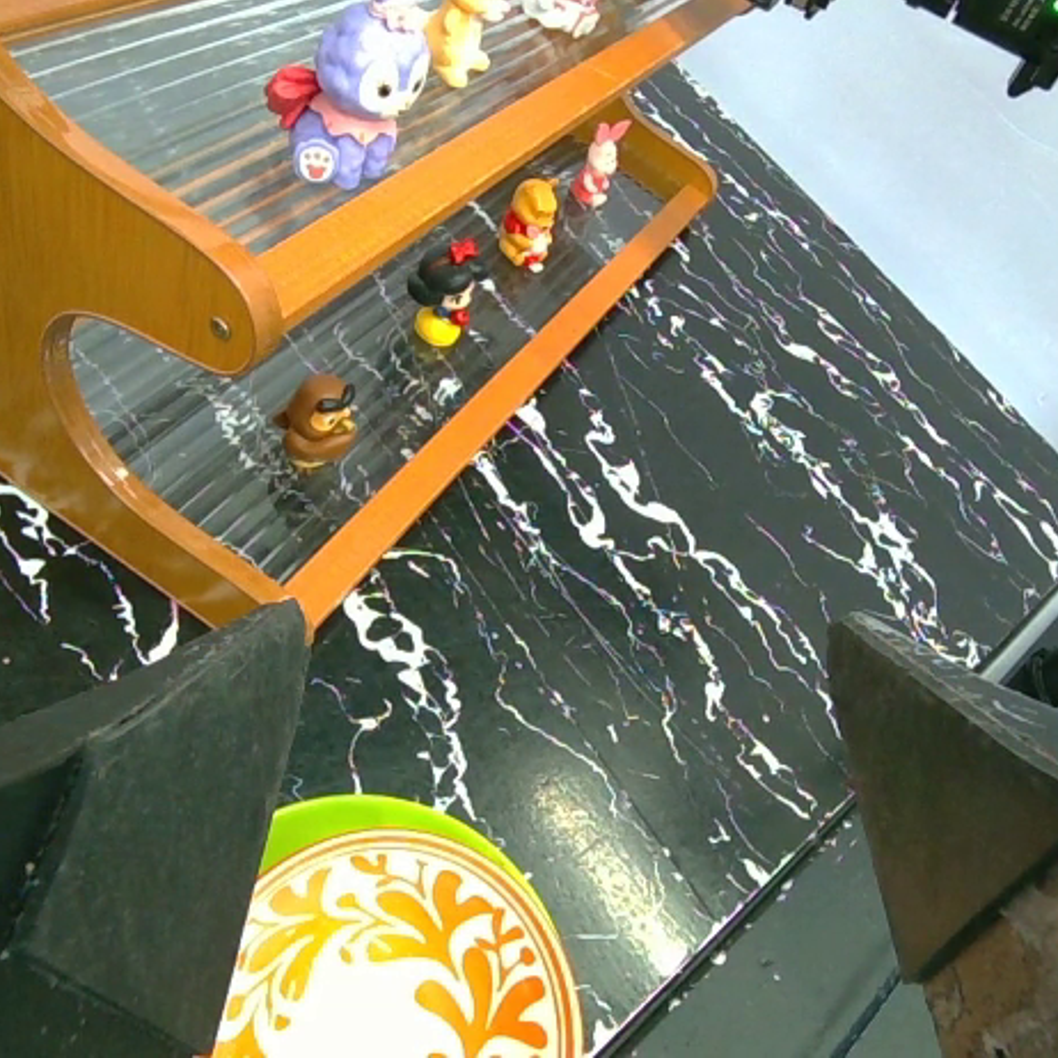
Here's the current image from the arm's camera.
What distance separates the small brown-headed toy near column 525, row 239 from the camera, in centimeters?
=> 51cm.
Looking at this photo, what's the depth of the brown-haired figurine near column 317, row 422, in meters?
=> 0.36m.
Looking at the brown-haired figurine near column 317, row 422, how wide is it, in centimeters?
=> 3cm.
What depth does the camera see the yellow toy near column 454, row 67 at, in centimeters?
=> 35cm.
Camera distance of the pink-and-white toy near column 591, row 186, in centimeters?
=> 58cm.
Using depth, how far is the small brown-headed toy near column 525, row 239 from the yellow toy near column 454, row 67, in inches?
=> 6in.
